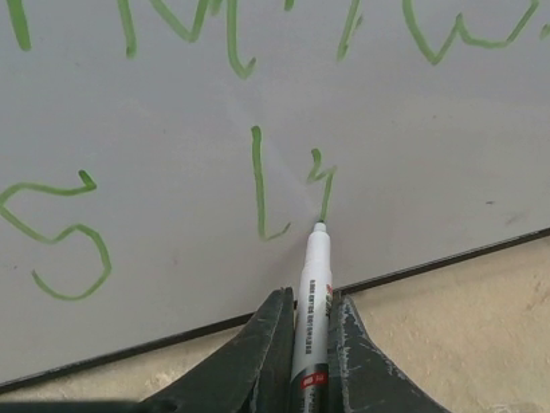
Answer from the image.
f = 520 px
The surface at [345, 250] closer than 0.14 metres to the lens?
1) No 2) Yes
1) No
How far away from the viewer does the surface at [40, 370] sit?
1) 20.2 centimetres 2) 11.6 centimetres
1) 20.2 centimetres
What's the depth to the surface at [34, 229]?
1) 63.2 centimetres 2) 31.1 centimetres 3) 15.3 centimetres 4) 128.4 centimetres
3) 15.3 centimetres
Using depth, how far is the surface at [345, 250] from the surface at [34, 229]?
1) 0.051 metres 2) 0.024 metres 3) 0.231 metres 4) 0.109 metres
4) 0.109 metres
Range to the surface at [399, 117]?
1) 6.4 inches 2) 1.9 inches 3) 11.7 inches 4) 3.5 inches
1) 6.4 inches
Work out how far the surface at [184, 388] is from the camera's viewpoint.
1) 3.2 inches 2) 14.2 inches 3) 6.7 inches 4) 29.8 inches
1) 3.2 inches
